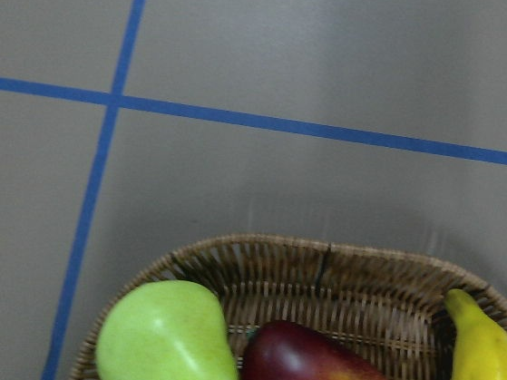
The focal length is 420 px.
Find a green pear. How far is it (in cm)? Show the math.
Location: (161, 336)
Opposite edges: (100, 333), (226, 333)
Apparent size = 226 - 100 = 126 px
Real size ~ 7.3 cm
Distance = focal length * real size / apparent size = 420 * 7.3 / 126 = 24.3 cm
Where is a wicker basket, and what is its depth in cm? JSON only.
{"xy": [374, 299], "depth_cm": 29.7}
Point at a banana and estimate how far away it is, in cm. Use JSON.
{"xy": [488, 359], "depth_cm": 22.8}
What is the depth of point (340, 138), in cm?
32.9
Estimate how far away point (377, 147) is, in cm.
32.8
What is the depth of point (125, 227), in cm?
31.8
